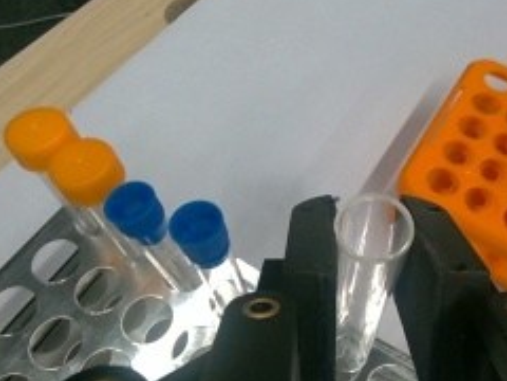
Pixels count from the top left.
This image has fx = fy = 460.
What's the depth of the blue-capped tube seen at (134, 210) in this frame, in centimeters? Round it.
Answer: 14
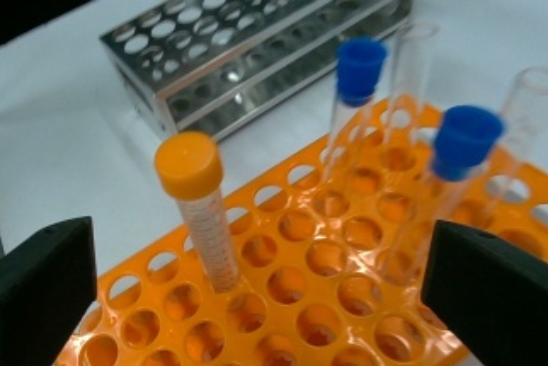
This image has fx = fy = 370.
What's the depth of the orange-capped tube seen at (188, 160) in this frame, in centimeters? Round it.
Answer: 11
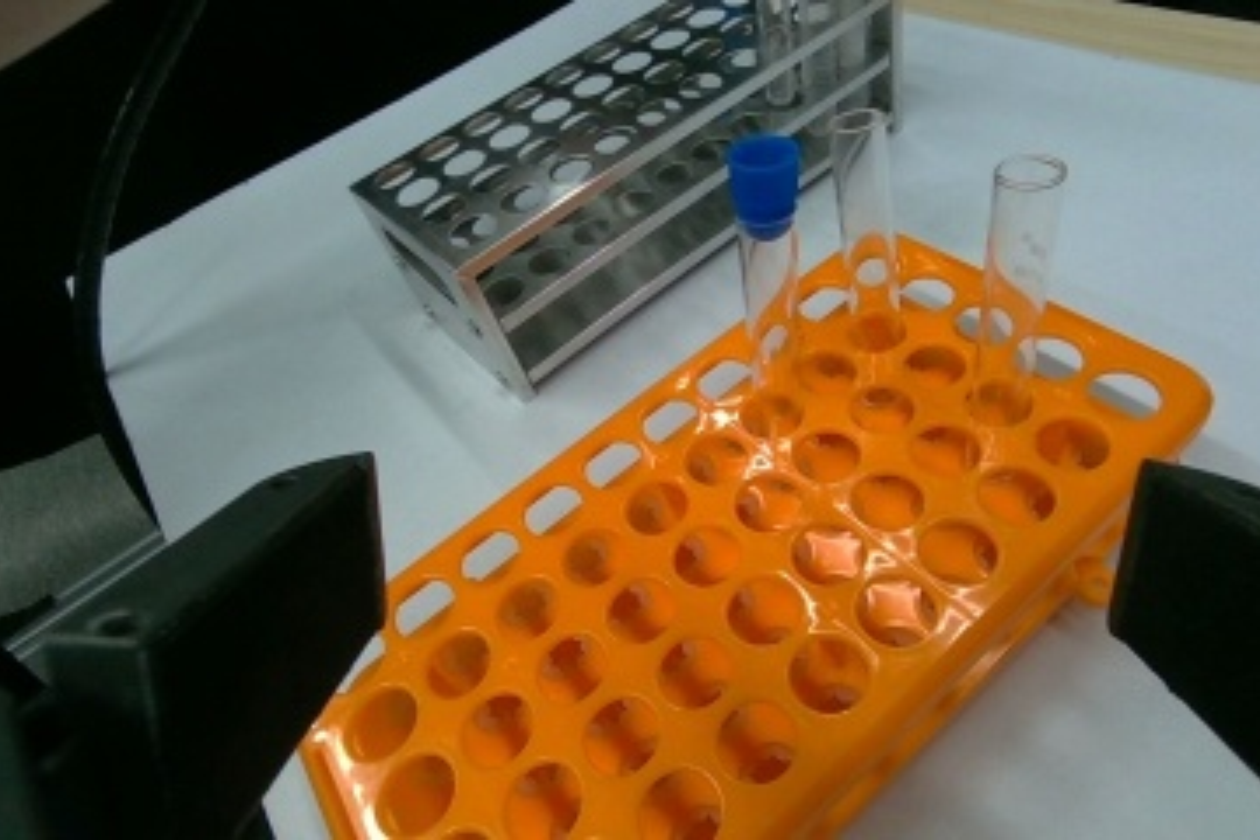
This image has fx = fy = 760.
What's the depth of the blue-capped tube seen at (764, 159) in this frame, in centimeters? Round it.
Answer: 17
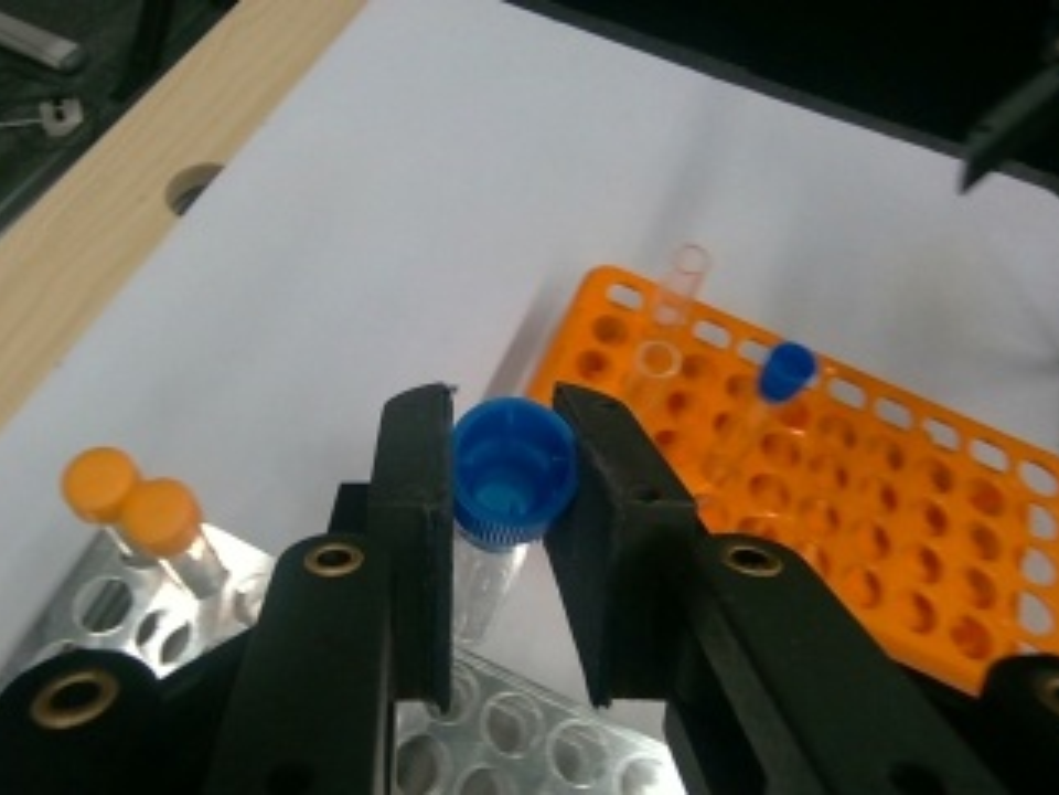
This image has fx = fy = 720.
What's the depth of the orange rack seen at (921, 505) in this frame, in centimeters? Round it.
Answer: 31
